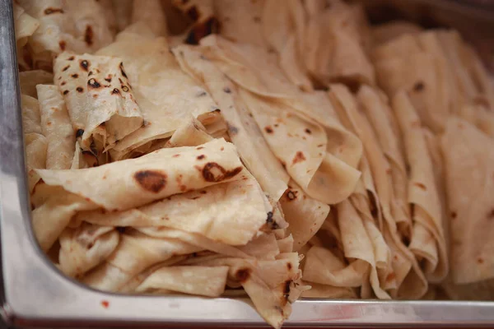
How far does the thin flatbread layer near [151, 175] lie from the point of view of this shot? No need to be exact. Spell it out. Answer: eighteen inches
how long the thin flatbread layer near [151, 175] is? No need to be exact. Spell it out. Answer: five inches
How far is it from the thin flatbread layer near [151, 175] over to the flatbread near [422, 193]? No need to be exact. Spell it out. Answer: ten inches
